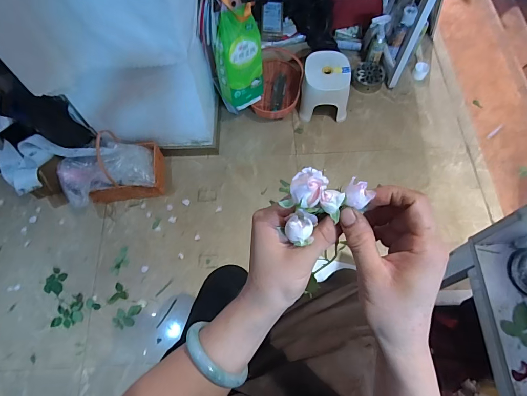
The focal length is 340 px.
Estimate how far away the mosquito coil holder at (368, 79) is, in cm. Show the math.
Edge pixels: (351, 77), (384, 77)
Real span: about 15.2 cm
Span in the image = 384 - 351 = 33 px
Depth = focal length * real span / span in the image = 340 * 15.2 / 33 = 156.6 cm
